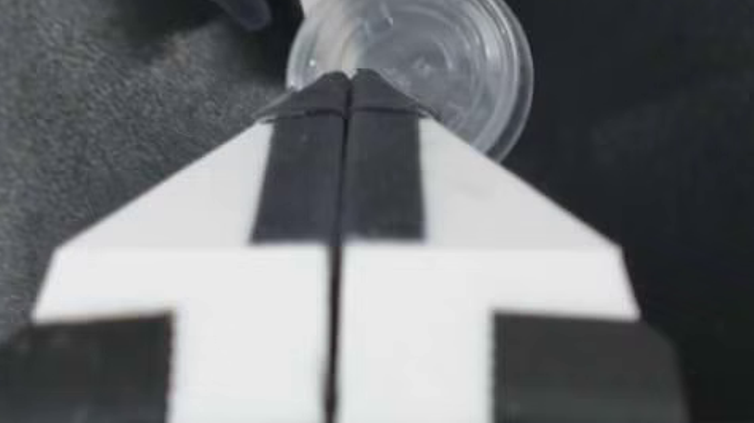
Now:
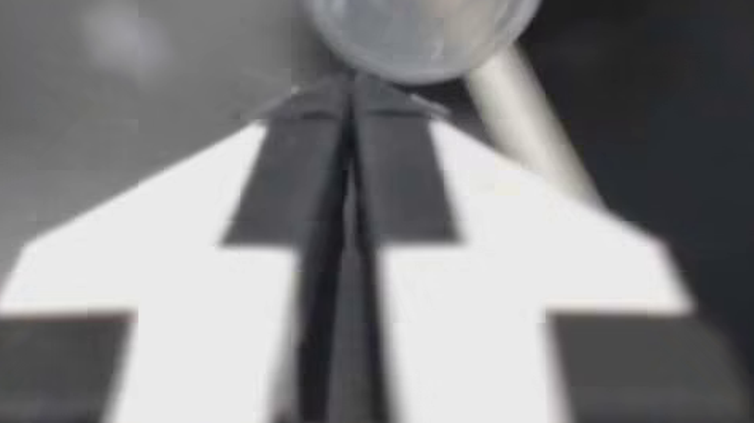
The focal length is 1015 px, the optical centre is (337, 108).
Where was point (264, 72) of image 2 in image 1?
[75, 44]
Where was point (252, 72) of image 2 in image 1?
[59, 41]
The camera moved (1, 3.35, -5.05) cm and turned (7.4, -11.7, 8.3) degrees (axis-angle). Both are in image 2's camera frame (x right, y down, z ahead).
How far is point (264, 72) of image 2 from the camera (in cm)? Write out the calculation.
In image 1: (75, 44)
Lens distortion: small
Without the rotation = (75, 44) rotated by (-7.4, 11.7, -8.3) degrees = (290, 198)
Parallax in y = 198 - 72 = 126 px
Pixels from centre = 198 - 108 = 90 px
Depth = (focal length * move down - pixels from centre * move ahead) / parallax = (1015 * 3.35 - 90 * (-5.05)) / 126 = (3400.25 - (-454.5)) / 126 = 3854.75 / 126 = 30.6 cm
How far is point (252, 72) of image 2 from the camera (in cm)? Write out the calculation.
In image 1: (59, 41)
Lens distortion: small
Without the rotation = (59, 41) rotated by (-7.4, 11.7, -8.3) degrees = (275, 197)
Parallax in y = 197 - 72 = 125 px
Pixels from centre = 197 - 108 = 89 px
Depth = (focal length * move down - pixels from centre * move ahead) / parallax = (1015 * 3.35 - 89 * (-5.05)) / 125 = (3400.25 - (-449.45)) / 125 = 3849.7 / 125 = 30.8 cm
